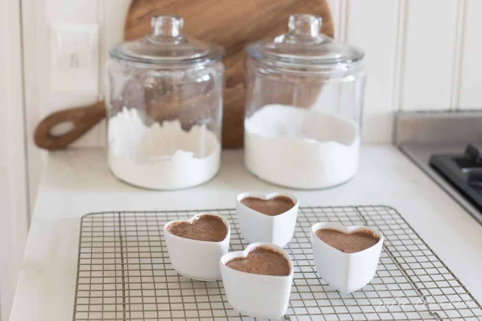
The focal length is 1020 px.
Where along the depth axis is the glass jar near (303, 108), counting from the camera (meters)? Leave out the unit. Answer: 1.59
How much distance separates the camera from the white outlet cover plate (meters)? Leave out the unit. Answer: 1.56
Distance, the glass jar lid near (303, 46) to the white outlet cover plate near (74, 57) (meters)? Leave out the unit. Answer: 0.36
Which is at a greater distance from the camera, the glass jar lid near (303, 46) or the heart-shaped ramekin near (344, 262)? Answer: glass jar lid
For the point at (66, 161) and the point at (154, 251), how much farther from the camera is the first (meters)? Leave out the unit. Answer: 0.28
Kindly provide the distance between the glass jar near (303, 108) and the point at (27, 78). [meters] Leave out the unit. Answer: 0.43
